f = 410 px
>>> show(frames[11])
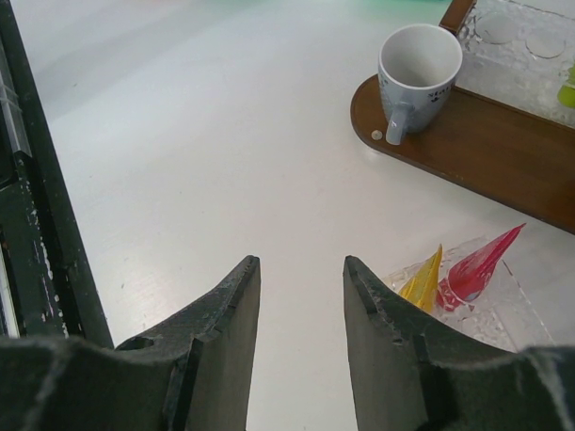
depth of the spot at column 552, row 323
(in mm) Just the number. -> 346
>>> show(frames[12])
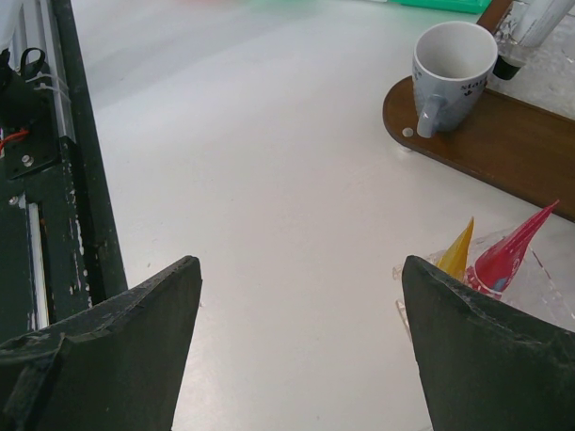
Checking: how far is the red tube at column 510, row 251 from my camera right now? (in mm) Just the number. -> 239
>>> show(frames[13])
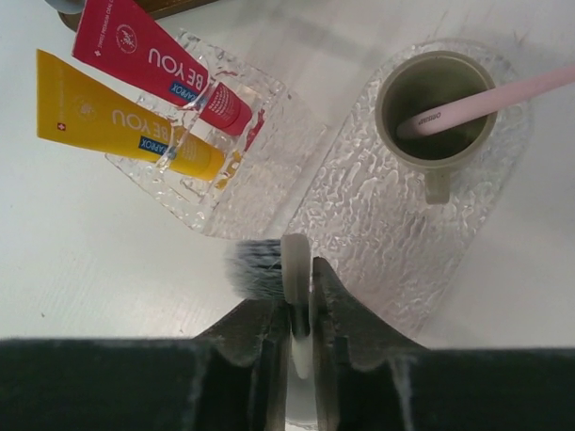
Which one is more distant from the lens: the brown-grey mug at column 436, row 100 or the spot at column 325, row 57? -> spot at column 325, row 57
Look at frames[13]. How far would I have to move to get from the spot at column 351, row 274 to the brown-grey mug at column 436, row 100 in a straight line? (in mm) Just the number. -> 127
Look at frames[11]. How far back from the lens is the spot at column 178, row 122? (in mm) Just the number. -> 491
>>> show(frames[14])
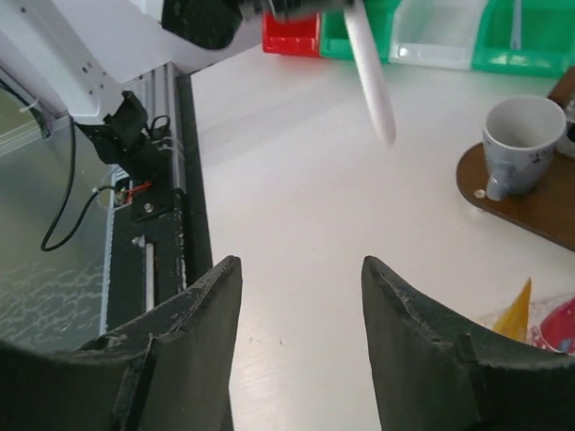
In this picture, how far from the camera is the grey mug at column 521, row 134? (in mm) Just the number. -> 388
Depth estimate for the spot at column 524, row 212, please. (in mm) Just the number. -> 409
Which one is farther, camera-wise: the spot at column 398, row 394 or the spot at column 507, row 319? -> spot at column 507, row 319
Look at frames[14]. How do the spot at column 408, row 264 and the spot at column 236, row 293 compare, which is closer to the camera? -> spot at column 236, row 293
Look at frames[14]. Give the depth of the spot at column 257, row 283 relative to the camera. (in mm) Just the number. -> 502
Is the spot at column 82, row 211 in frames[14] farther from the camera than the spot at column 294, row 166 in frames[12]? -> yes
